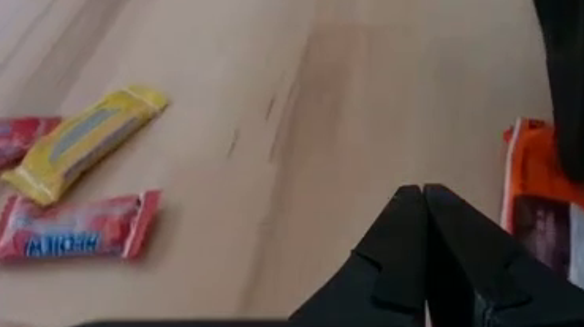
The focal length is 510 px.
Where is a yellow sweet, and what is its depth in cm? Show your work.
Position in the image: (91, 133)
Opposite edges: (23, 192), (145, 87)
Size in pixels = sqrt((145 - 23)^2 + (192 - 87)^2) = 161 px
Real size ≈ 6.1 cm
Depth = focal length * real size / size in pixels = 510 * 6.1 / 161 = 19.3 cm
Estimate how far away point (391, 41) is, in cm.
21.9
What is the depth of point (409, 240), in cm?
7.8
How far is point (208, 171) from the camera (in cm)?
19.1
